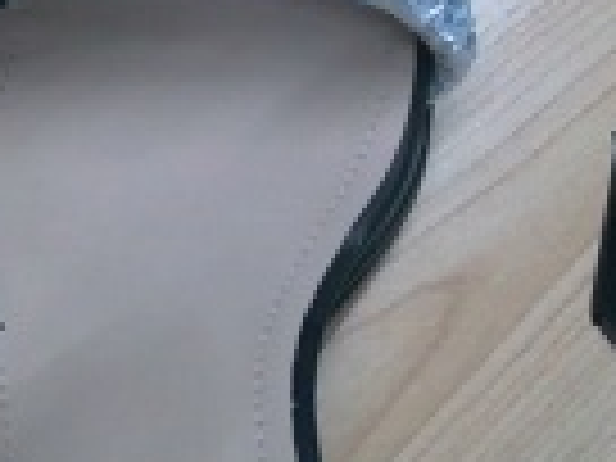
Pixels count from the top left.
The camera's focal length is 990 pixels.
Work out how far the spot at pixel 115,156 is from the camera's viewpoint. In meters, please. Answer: 0.164
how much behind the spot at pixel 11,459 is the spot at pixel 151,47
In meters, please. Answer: 0.044
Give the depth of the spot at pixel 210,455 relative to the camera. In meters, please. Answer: 0.134
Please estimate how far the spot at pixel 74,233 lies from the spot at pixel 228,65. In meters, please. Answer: 0.043
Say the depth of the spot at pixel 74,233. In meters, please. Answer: 0.155
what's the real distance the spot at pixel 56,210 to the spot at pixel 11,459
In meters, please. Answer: 0.043
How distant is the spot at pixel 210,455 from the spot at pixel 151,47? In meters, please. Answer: 0.076
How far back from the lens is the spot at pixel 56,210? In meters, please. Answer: 0.156
